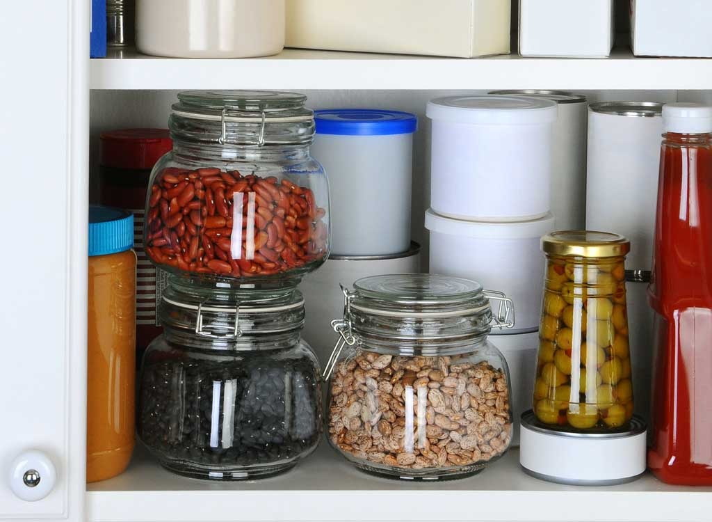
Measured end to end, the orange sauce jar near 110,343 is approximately 0.177m.
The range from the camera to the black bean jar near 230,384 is 0.997m.
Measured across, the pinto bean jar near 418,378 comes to 0.119m.
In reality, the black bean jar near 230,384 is 0.124m wide.
